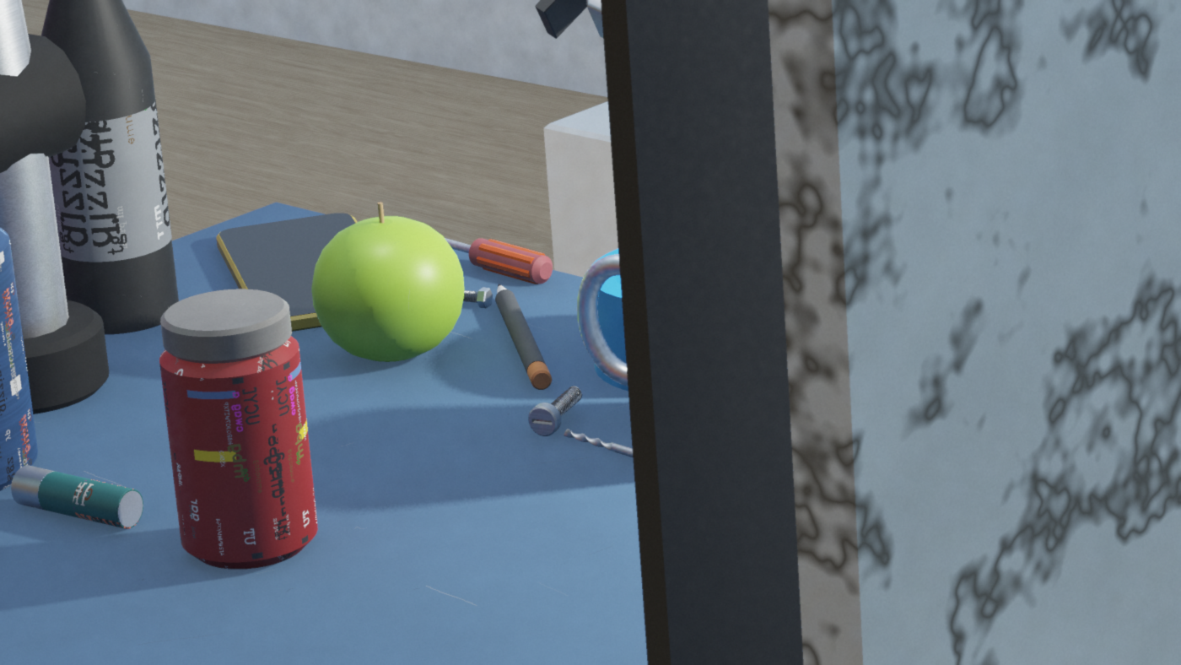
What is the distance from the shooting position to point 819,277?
0.874 metres

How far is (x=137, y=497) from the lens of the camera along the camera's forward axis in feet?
5.262

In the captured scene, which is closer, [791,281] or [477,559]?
[791,281]

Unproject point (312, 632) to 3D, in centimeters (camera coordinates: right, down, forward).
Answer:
(-11.6, 12.5, 148.6)

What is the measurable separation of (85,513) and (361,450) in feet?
0.459

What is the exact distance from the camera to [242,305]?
5.051 ft

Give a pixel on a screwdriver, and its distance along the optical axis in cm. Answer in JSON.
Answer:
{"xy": [507, 260], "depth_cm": 187.9}

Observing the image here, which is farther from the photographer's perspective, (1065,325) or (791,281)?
(1065,325)

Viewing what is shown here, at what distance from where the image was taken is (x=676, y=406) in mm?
966

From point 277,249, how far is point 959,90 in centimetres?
107.7

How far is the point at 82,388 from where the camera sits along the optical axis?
175.2 cm

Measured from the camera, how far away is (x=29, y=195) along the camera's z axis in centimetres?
172.6

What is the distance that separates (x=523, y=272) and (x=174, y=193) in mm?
2752

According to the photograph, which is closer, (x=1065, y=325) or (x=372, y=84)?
(x=1065, y=325)

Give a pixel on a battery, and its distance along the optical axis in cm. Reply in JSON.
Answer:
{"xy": [77, 496], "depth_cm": 160.7}

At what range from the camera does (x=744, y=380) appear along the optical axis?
993 mm

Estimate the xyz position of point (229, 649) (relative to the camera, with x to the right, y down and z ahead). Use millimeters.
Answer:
(-149, 131, 1476)

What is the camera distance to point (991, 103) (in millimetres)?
899

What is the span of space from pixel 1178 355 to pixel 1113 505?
47 millimetres
